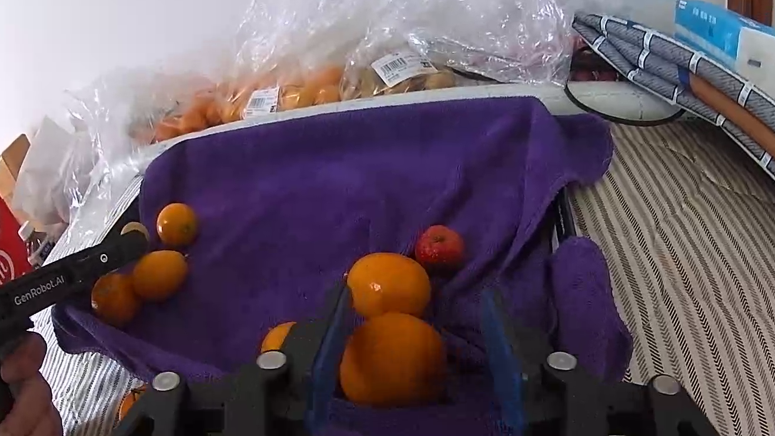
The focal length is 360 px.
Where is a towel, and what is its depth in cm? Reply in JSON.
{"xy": [351, 176], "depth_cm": 24.8}
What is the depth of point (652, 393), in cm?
6.0
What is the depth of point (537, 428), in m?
0.062
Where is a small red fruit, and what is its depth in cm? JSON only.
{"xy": [439, 249], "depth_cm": 16.7}
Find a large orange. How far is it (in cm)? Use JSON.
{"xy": [393, 358], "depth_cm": 11.1}
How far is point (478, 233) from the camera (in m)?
0.185
